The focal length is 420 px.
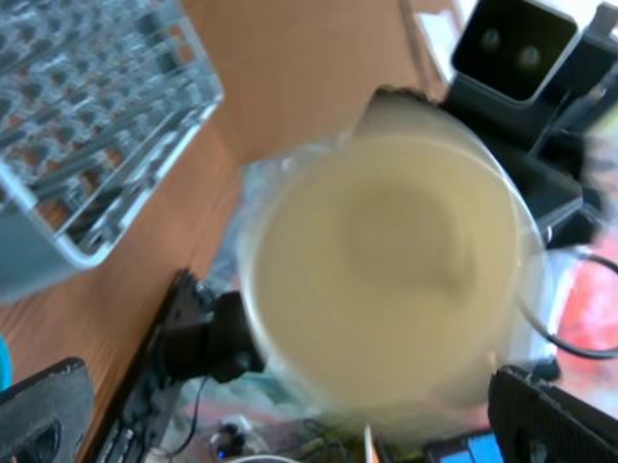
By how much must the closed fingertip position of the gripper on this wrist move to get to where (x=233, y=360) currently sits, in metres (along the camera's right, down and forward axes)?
(-0.072, 0.098, 0.328)

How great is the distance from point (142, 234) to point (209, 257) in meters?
0.167

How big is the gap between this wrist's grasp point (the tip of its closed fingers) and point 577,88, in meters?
0.185

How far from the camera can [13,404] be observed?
67mm

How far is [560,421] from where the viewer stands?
0.238 feet

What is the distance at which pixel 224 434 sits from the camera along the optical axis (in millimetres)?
1565

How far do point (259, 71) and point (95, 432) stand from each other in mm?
696

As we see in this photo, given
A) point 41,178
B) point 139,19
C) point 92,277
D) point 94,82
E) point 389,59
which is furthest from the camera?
point 389,59

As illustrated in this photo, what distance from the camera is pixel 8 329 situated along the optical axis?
0.350 metres

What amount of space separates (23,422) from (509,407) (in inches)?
3.68

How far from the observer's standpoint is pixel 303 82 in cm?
85.1

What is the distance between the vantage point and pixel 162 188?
643 millimetres

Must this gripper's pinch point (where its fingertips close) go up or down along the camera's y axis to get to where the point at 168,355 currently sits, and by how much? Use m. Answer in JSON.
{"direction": "down", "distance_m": 0.106}

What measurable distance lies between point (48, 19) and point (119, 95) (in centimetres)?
12.2

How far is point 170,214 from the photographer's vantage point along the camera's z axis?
2.100ft

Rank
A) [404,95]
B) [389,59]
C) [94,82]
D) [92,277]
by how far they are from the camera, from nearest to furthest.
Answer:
[404,95] < [92,277] < [94,82] < [389,59]

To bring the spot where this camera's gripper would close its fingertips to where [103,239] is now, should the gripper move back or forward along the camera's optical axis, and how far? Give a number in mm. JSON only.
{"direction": "forward", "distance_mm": 263}

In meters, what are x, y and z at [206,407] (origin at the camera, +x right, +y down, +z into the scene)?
(-0.374, 0.641, 1.503)

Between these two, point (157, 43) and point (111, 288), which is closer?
point (111, 288)

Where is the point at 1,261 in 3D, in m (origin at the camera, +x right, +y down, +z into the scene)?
(-0.243, 0.024, 0.319)

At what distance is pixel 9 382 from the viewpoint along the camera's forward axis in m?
0.329

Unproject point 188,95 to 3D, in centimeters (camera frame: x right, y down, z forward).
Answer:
(-20.6, -23.2, 70.7)

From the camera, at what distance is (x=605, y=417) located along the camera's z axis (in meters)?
0.070

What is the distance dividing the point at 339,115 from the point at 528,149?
714mm

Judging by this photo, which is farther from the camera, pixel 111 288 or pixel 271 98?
pixel 271 98

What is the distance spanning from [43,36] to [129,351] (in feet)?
1.213

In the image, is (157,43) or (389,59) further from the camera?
(389,59)
